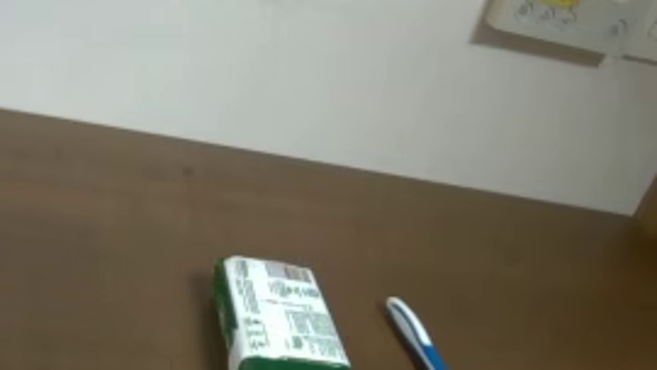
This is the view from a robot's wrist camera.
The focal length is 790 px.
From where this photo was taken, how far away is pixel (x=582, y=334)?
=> about 55.0 centimeters
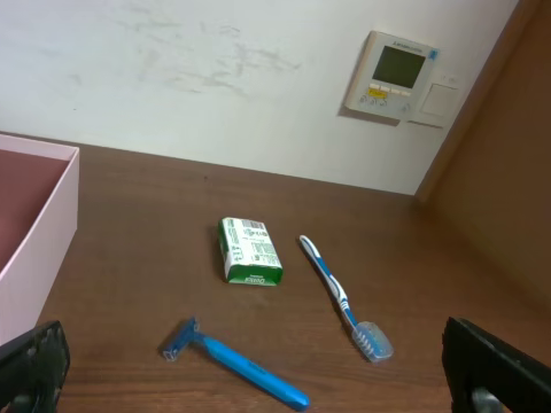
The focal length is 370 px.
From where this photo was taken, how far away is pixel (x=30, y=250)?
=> about 22.4 centimeters
